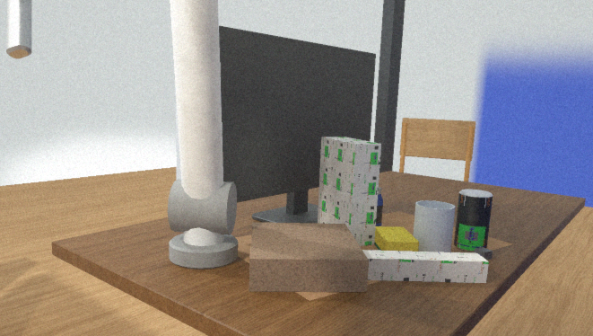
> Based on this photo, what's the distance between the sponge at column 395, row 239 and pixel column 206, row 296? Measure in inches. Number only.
15.3
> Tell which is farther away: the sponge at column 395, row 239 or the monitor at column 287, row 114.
monitor
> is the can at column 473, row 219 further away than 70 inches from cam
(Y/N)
N
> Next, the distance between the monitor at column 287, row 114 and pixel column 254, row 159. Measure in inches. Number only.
5.6
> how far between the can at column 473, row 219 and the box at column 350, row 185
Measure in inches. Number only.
10.2
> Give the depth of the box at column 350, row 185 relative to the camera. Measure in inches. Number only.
37.0
